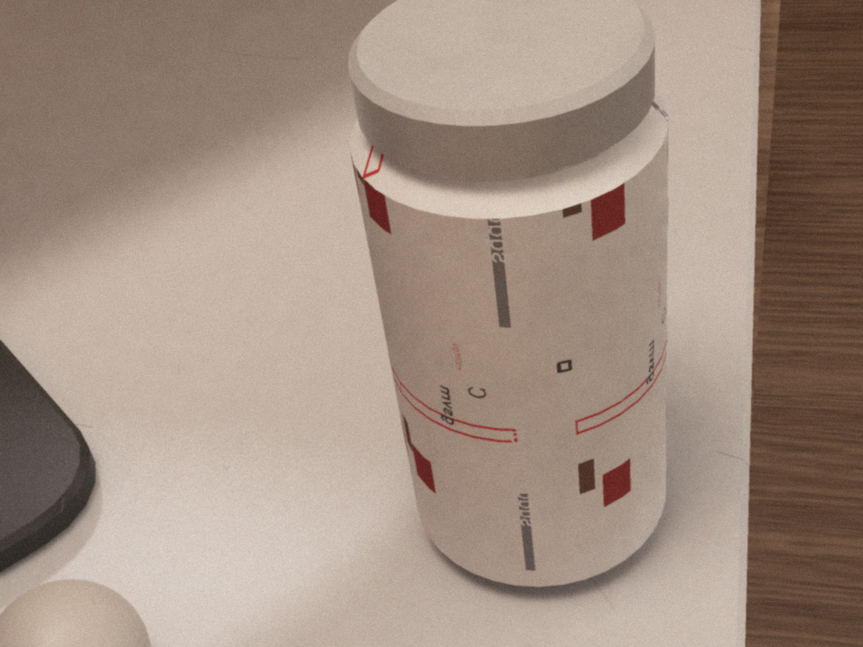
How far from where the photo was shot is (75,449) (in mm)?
344

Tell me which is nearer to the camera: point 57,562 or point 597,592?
point 597,592

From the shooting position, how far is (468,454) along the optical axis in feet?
0.89

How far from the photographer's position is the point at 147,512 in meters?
0.34

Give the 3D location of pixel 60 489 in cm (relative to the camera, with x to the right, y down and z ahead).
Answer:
(-9.9, 4.4, 33.3)

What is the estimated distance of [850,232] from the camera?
5.444 ft

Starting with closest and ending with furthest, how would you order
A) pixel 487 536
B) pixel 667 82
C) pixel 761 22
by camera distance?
pixel 487 536
pixel 667 82
pixel 761 22

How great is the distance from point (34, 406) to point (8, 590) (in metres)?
0.06

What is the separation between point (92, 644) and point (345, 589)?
0.220ft

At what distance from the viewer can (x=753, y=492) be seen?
1344 mm

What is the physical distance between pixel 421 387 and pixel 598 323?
1.68 inches

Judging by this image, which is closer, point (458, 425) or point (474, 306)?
point (474, 306)

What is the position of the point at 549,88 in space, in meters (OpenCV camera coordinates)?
(0.021, -0.041, 0.219)

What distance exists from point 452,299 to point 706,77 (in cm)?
26.6

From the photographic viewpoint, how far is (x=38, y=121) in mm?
506

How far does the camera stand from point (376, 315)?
388mm

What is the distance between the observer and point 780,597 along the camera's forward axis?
1238 mm

